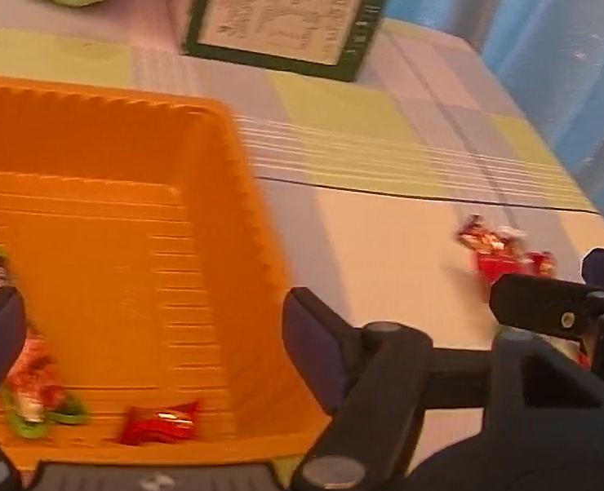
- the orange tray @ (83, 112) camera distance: 39.0 cm
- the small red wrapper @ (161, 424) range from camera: 30.3 cm
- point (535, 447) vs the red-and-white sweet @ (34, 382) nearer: Point (535, 447)
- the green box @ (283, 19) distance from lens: 58.4 cm
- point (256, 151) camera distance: 51.8 cm
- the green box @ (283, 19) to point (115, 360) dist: 39.5 cm
